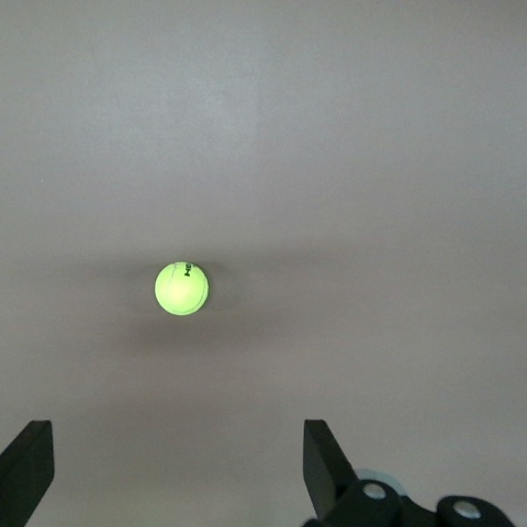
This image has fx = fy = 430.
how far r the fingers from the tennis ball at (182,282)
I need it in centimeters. About 33.4 centimeters straight-line.
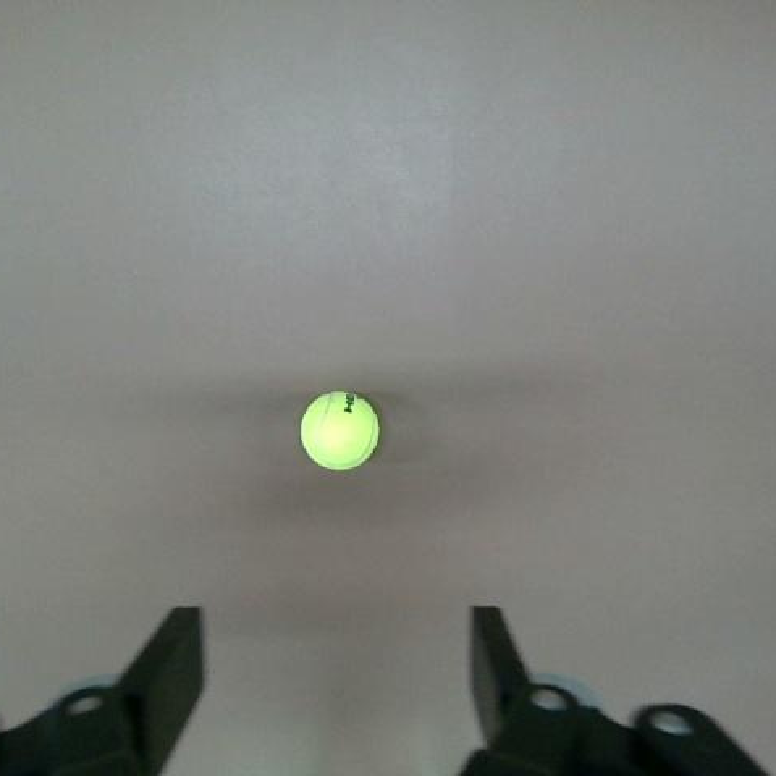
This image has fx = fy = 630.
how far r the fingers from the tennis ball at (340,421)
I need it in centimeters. About 33.5 centimeters straight-line.
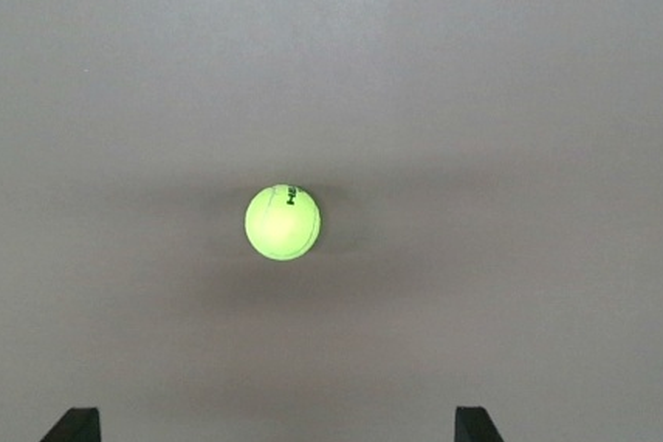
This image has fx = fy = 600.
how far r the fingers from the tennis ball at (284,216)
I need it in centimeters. About 33.4 centimeters straight-line.
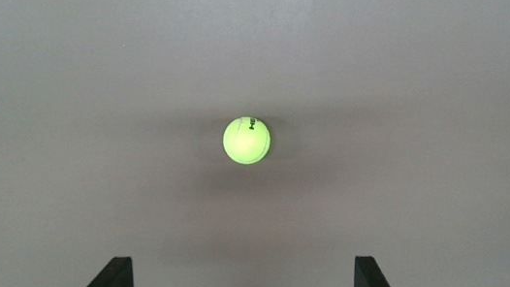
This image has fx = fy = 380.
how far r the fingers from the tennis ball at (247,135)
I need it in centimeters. About 33.4 centimeters straight-line.
